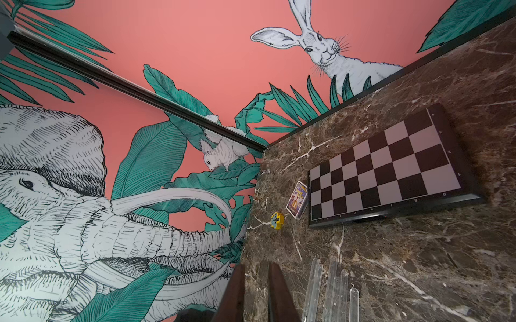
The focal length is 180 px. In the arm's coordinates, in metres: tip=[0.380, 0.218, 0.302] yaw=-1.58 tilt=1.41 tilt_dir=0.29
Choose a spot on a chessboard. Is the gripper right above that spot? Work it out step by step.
Chessboard: pixel (405, 172)
Going straight down, the gripper lands at: (488, 315)
Gap right in the image ≈ 0.022 m, after correcting for the viewing angle (in raw pixels, the point is left of the landing spot)
Gap up in the image ≈ 0.163 m
Image right, in the arm's axes = (cos(yaw), sin(yaw)) = (cos(-1.58), sin(-1.58)) = (-0.009, -1.000)
Image up, in the arm's axes = (-sin(yaw), cos(yaw)) = (1.000, -0.009)
Move = gap right × image right + gap up × image up = 0.022 × (-0.009, -1.000) + 0.163 × (1.000, -0.009) = (0.163, -0.023) m
Target = tip + move = (0.380, 0.218) + (0.163, -0.023) = (0.543, 0.195) m
Distance to move = √(0.163² + (-0.023)²) = 0.165 m
Lined up (within 0.02 m)? 0.165 ≥ 0.02, so no
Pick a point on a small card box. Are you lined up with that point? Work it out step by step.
Small card box: pixel (298, 201)
Going straight down, the gripper lands at: (488, 315)
Gap right in the image ≈ -0.225 m
Gap up in the image ≈ 0.256 m
Image right, in the arm's axes = (cos(yaw), sin(yaw)) = (cos(-1.58), sin(-1.58)) = (-0.009, -1.000)
Image up, in the arm's axes = (-sin(yaw), cos(yaw)) = (1.000, -0.009)
Move = gap right × image right + gap up × image up = -0.225 × (-0.009, -1.000) + 0.256 × (1.000, -0.009) = (0.258, 0.223) m
Target = tip + move = (0.380, 0.218) + (0.258, 0.223) = (0.638, 0.441) m
Distance to move = √(0.258² + 0.223²) = 0.341 m
Lined up (within 0.02 m)? 0.341 ≥ 0.02, so no
